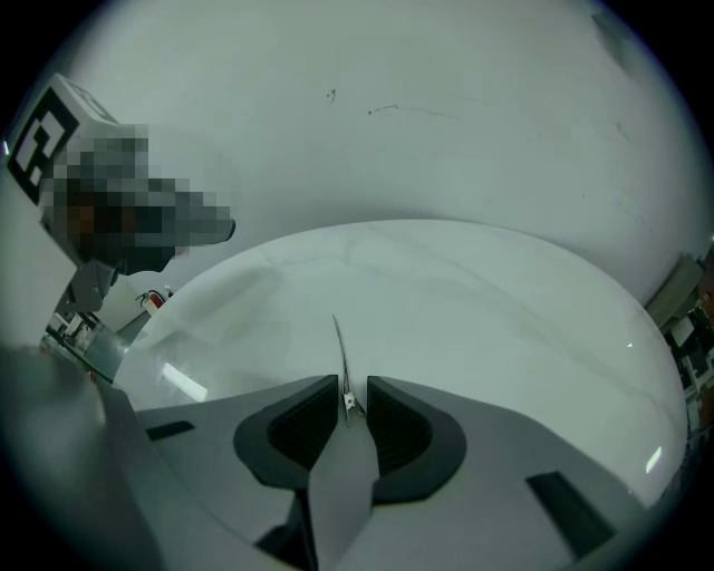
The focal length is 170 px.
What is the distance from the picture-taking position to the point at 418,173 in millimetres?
241

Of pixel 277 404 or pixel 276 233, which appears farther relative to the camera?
pixel 276 233

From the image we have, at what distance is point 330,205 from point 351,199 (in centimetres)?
4.5

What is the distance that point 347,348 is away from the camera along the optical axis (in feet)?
0.441

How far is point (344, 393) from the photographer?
0.110m

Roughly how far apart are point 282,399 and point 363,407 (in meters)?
0.061

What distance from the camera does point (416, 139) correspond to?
0.204 meters

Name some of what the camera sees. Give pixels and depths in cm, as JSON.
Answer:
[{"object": "clip", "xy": [348, 398], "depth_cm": 11.2}]

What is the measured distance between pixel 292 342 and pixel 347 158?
11.57 inches

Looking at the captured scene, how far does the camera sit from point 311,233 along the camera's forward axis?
27.8cm

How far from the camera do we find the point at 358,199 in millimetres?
294

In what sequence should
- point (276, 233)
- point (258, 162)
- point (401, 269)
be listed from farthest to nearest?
point (276, 233) > point (258, 162) > point (401, 269)

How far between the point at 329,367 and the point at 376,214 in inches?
11.16

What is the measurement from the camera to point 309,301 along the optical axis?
0.172m

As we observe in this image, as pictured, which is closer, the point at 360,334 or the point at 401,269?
the point at 360,334

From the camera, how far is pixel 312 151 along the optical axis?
0.243 metres

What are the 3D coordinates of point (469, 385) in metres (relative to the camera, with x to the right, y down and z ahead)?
(0.085, 0.070, 0.103)

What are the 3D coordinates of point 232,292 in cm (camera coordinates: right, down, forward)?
(-16.1, 0.2, 19.5)
